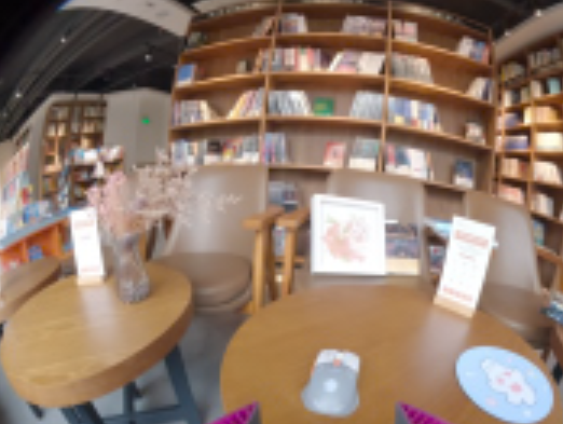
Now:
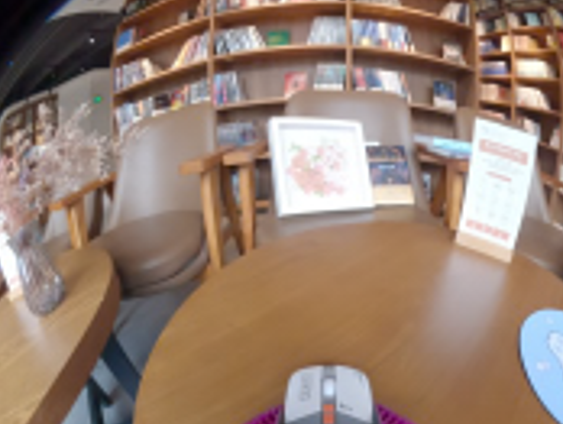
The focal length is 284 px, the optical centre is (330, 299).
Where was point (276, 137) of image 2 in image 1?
[317, 210]
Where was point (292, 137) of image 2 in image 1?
[329, 211]
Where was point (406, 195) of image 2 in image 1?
[413, 267]
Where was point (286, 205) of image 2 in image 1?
[318, 264]
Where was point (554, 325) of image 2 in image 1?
[491, 355]
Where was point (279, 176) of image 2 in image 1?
[316, 241]
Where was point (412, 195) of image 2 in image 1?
[418, 267]
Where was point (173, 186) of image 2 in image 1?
[226, 231]
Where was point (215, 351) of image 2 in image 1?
[275, 340]
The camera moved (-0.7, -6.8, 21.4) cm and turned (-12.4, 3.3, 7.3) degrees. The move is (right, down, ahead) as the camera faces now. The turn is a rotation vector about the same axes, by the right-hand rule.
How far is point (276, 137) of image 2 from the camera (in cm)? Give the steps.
Match in image 1: (317, 210)
Lens distortion: too large to triangulate
Depth ≈ 67.2 cm
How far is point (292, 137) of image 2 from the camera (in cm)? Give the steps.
Match in image 1: (329, 211)
Lens distortion: too large to triangulate
Depth ≈ 69.2 cm
